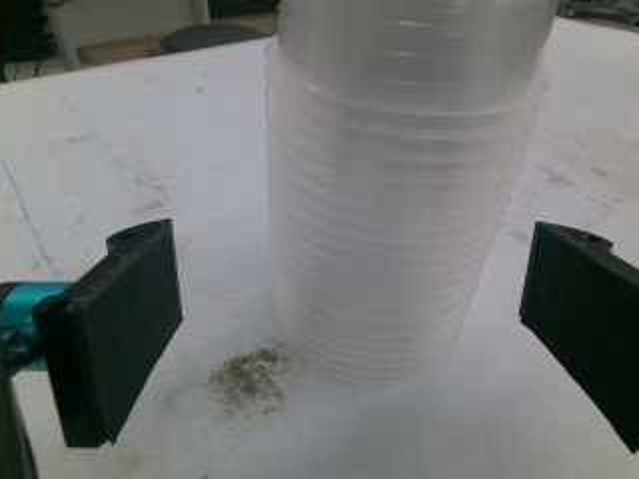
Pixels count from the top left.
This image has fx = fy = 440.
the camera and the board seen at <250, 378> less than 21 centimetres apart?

yes

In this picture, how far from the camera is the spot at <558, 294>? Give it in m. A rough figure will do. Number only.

0.09

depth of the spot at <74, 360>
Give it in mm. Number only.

66

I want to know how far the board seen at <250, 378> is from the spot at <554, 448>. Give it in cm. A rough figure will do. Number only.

10

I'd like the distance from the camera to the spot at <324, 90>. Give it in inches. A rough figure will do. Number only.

4

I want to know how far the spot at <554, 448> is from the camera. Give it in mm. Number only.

131

